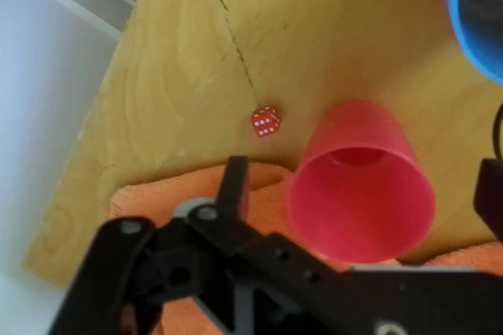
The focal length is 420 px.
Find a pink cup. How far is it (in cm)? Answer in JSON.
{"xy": [360, 194], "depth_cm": 27.6}
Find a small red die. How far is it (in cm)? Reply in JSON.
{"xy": [265, 119], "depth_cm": 28.5}
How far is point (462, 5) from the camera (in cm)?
23.0
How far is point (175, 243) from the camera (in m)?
0.110
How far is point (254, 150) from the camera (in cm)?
31.5
